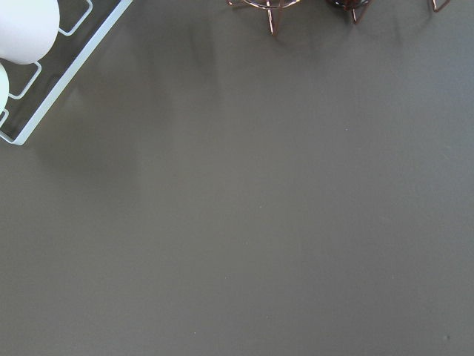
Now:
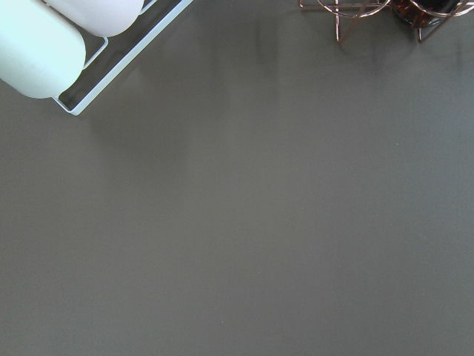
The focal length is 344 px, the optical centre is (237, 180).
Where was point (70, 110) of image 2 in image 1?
[13, 141]
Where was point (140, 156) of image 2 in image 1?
[90, 177]
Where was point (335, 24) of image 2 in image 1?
[267, 18]
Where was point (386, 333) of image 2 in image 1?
[361, 321]
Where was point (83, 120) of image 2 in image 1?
[29, 148]
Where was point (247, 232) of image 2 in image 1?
[208, 239]
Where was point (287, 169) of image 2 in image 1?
[239, 170]
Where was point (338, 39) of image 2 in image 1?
[272, 32]
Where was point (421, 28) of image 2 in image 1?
[354, 9]
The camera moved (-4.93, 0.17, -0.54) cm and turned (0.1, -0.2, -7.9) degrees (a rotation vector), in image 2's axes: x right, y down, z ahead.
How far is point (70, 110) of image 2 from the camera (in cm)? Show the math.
Match in image 1: (13, 141)
Lens distortion: small
Corrected for the turn = (13, 141) rotated by (-0.1, 0.2, 7.9) degrees = (22, 111)
Parallax in x = 22 - 70 = -48 px
Pixels from centre = 22 - 237 = -215 px
Depth = (focal length * move right - pixels from centre * move ahead) / parallax = (344 * (-4.93) - (-215) * (-0.54)) / (-48) = (-1695.92 - 116.1) / (-48) = -1812.02 / (-48) = 37.8 cm
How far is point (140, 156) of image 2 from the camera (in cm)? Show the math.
Match in image 1: (90, 177)
Lens distortion: small
Corrected for the turn = (90, 177) rotated by (-0.1, 0.2, 7.9) degrees = (93, 158)
Parallax in x = 93 - 140 = -47 px
Pixels from centre = 93 - 237 = -144 px
Depth = (focal length * move right - pixels from centre * move ahead) / parallax = (344 * (-4.93) - (-144) * (-0.54)) / (-47) = (-1695.92 - 77.76) / (-47) = -1773.68 / (-47) = 37.7 cm
